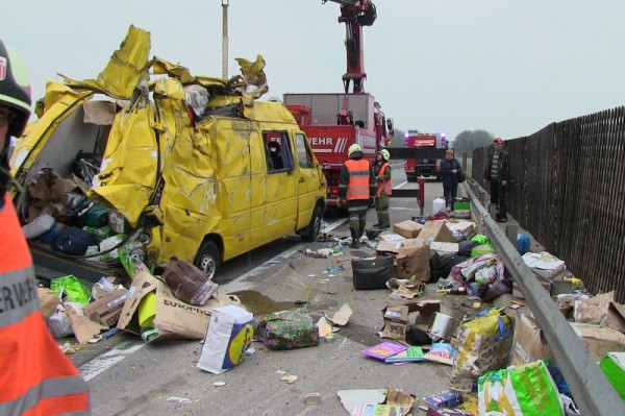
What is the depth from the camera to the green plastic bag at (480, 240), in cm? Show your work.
Edge pixels: (474, 235), (487, 242)
Real span across the view ~ 23.5 cm
Apparent span = sqrt((487 - 474)**2 + (242 - 235)**2) = 15 px
Focal length ~ 560 px
Depth = focal length * real span / apparent span = 560 * 23.5 / 15 = 877.3 cm
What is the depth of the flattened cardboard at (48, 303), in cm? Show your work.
Edge pixels: (42, 287), (46, 319)
Real span across the view ~ 30.6 cm
Apparent span = sqrt((46 - 42)**2 + (319 - 287)**2) = 32 px
Depth = focal length * real span / apparent span = 560 * 30.6 / 32 = 535.5 cm
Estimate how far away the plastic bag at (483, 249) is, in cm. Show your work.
Edge pixels: (470, 254), (495, 250)
Real span across the view ~ 34.5 cm
Apparent span = sqrt((495 - 470)**2 + (254 - 250)**2) = 25 px
Depth = focal length * real span / apparent span = 560 * 34.5 / 25 = 772.8 cm
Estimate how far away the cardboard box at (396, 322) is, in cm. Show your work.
Edge pixels: (396, 305), (396, 340)
Real span across the view ~ 32.6 cm
Apparent span = 340 - 305 = 35 px
Depth = focal length * real span / apparent span = 560 * 32.6 / 35 = 521.6 cm
